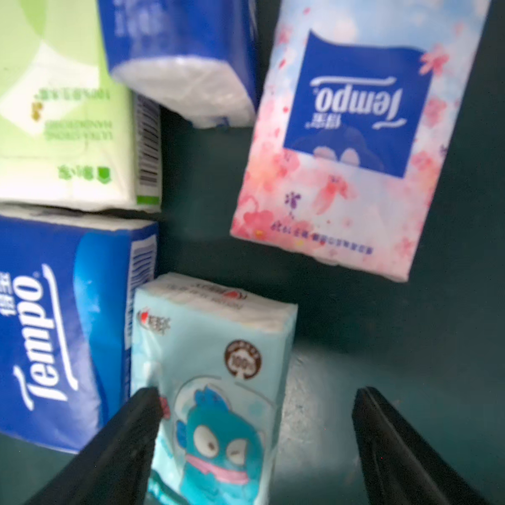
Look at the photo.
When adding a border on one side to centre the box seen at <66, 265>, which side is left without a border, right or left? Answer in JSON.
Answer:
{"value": "right"}
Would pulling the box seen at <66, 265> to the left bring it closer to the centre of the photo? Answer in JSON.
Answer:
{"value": "no"}
